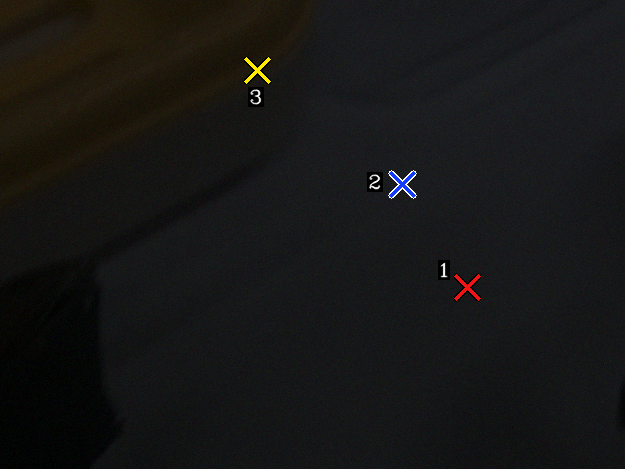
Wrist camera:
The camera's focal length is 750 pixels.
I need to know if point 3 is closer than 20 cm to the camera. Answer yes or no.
Yes
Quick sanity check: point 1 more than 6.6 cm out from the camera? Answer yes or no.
Yes
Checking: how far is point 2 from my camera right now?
13.8 cm
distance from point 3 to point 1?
5.0 cm
